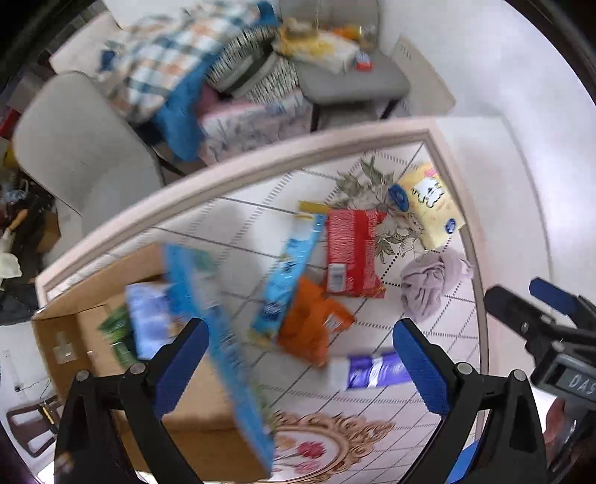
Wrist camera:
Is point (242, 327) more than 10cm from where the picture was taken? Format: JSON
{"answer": true}
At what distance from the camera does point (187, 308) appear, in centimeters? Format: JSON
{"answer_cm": 15.3}
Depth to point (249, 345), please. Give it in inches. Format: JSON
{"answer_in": 10.2}
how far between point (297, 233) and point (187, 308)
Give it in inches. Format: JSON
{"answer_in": 5.6}
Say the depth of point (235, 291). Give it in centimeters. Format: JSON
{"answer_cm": 26.1}
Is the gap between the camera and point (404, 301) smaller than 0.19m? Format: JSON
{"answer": false}
